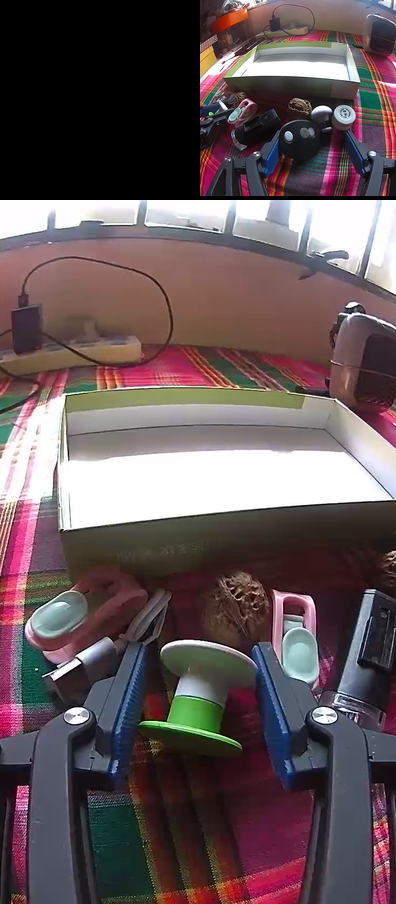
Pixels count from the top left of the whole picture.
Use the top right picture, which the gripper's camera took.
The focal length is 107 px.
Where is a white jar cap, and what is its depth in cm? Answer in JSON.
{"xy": [343, 115], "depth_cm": 12.0}
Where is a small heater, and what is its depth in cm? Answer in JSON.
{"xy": [379, 36], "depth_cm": 21.5}
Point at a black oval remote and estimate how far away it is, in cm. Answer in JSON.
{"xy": [299, 139], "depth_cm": 10.3}
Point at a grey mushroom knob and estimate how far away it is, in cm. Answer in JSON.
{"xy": [321, 112], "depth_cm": 11.8}
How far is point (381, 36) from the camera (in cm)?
21.4
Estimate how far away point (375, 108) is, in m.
0.146
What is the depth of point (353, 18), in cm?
36.0
